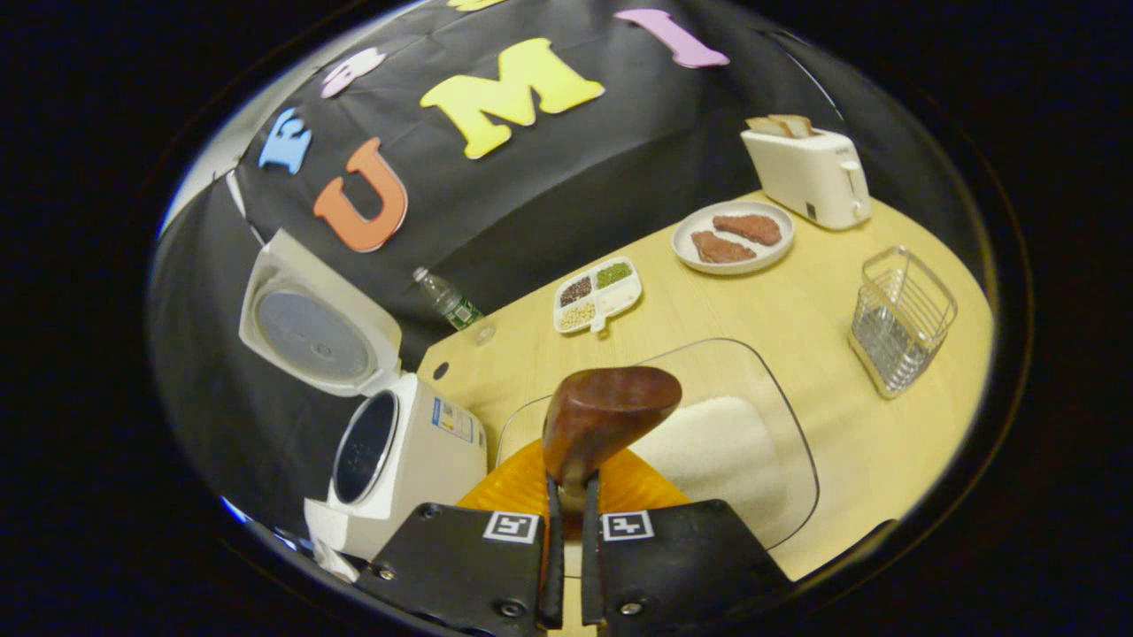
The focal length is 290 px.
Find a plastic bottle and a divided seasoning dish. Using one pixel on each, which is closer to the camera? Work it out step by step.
Plastic bottle: pixel (454, 306), depth ≈ 55.0 cm
Divided seasoning dish: pixel (596, 295), depth ≈ 49.8 cm
Comparison: 49.8 < 55.0
Closer to the camera: divided seasoning dish
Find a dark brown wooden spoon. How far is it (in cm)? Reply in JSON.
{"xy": [612, 401], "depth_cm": 6.6}
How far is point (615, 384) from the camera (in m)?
0.071
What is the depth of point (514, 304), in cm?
68.8
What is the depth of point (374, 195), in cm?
54.1
